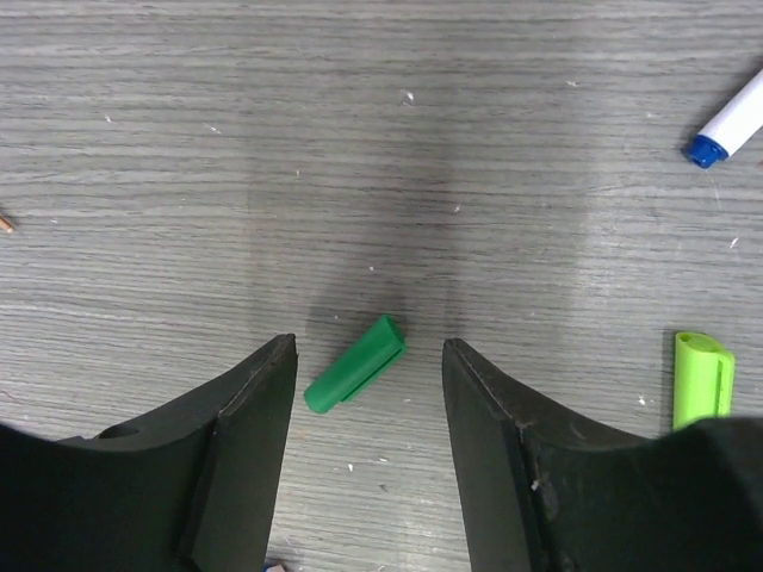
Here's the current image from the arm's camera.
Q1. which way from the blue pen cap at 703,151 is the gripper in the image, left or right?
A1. left

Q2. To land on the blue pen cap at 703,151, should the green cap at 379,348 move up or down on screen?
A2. up

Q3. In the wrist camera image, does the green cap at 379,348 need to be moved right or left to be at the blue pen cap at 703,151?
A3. right

